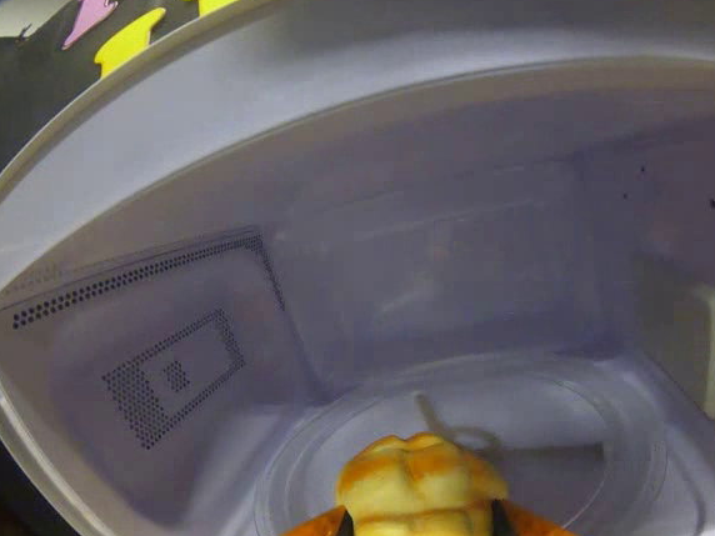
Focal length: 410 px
**Question:** In three-dimensional space, how far apart are the bun at (x=419, y=512) and pixel (x=161, y=392), in centimeters?
**Answer:** About 15.4 centimeters apart.

**Question:** Is the bun at (x=419, y=512) more distant from the camera than 7 centimeters? Yes or no?
**Answer:** yes

**Question:** Which lies at the greater depth: pixel (x=195, y=475) or pixel (x=225, y=356)?
**Answer:** I think pixel (x=225, y=356).

